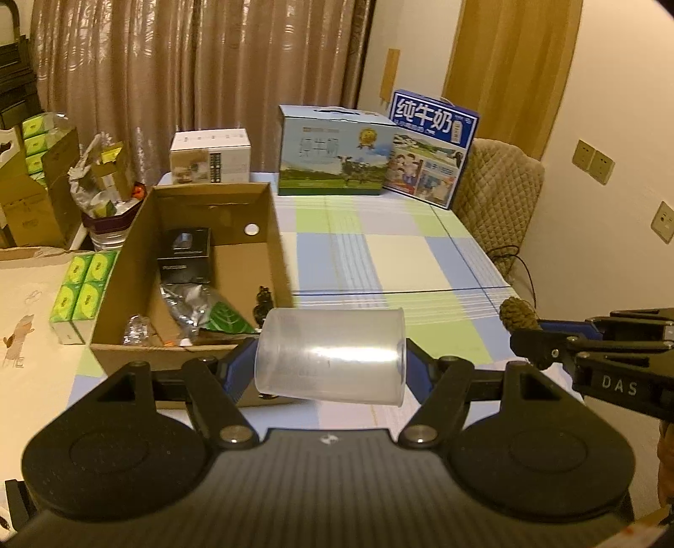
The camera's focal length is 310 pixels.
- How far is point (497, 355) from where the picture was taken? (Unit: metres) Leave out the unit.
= 0.462
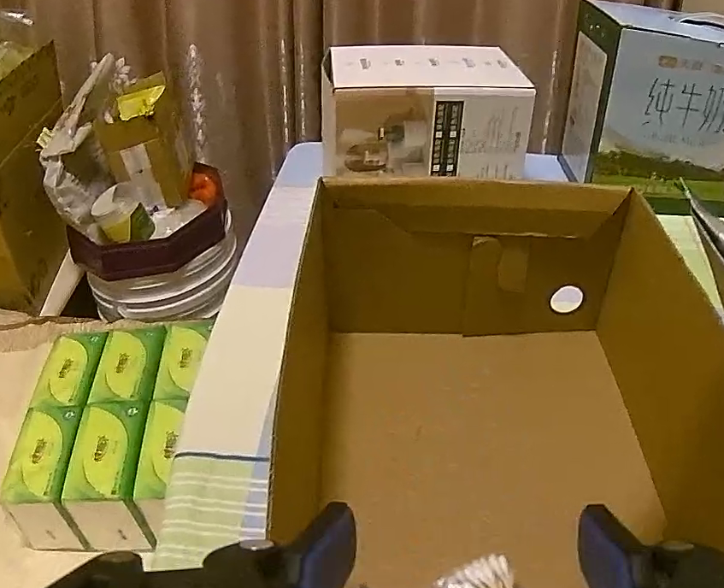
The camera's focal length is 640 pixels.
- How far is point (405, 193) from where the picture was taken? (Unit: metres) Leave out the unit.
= 0.406
